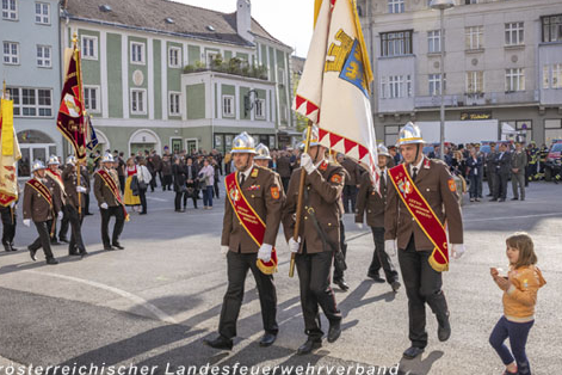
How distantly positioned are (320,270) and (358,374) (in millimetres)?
1087

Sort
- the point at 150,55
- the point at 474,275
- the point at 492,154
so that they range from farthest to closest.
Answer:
the point at 150,55 → the point at 492,154 → the point at 474,275

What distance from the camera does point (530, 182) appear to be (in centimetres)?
2893

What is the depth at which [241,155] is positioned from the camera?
19.6 feet

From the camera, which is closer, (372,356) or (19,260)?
(372,356)

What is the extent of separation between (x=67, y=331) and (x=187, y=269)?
3304mm

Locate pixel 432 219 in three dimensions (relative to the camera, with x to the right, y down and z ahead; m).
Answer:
(1.45, 0.30, 5.50)

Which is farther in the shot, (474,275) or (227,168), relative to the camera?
(227,168)

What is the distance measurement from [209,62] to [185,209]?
27071mm

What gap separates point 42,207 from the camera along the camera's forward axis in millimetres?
10440

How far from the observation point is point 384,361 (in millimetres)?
5234

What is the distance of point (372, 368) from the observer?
5.06 meters

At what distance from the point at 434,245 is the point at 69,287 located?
5.43m

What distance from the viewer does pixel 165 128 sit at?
4338 cm

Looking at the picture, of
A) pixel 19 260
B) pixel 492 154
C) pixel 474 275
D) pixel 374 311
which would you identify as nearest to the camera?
pixel 374 311

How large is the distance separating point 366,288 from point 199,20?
44.2 m

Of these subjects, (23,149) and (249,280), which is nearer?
(249,280)

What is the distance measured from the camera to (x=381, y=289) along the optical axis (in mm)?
7944

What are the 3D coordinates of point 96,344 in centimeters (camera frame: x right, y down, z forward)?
(-189, 160, 573)

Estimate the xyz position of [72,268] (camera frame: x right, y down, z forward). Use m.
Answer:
(-3.64, 1.40, 9.75)

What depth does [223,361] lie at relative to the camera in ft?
17.3

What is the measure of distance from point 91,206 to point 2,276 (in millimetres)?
11705

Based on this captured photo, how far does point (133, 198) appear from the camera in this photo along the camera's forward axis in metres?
19.2
